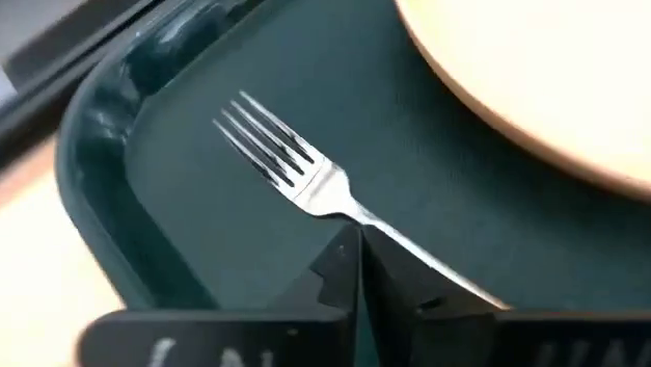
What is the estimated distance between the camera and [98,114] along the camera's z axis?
0.175 meters

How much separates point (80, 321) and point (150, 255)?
4.2 cm

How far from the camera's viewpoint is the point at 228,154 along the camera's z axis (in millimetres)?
171

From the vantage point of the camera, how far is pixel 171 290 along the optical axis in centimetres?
14.4

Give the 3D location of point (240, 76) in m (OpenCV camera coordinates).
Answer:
(-0.048, -0.060, 0.190)

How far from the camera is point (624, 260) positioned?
12.1 cm

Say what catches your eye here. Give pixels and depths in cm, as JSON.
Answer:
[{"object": "fork", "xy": [291, 168], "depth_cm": 16.2}]

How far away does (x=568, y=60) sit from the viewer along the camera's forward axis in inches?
5.79

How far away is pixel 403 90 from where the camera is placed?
168 millimetres

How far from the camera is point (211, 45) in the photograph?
7.98 inches

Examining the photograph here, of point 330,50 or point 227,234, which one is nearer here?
point 227,234

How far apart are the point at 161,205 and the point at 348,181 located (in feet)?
0.304

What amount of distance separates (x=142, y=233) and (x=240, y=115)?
75mm

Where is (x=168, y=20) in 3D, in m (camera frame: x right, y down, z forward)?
(-0.088, -0.091, 0.188)

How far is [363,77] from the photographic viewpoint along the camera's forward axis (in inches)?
6.88

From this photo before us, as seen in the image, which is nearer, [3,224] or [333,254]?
[333,254]

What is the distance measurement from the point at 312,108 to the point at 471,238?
97mm
